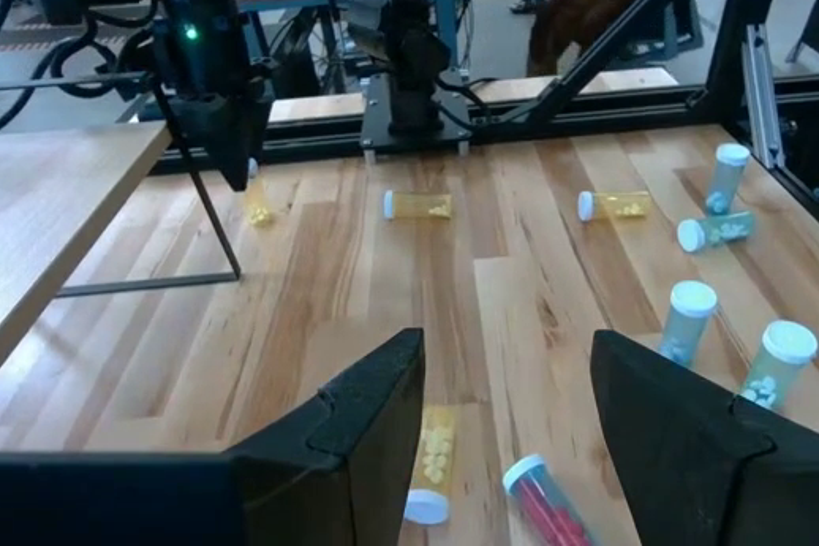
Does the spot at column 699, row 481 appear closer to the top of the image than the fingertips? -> no
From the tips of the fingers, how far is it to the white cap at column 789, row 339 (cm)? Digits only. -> 24.2
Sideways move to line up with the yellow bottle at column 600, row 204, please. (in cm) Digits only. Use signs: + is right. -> 10.7
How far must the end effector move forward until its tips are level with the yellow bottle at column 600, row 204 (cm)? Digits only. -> 36.7
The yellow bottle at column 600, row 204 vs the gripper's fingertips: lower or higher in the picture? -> higher
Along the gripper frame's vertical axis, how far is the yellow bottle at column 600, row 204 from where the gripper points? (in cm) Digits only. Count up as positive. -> -5.4
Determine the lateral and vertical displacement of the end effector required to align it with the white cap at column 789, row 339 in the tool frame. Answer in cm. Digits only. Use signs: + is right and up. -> 16.7, -8.0
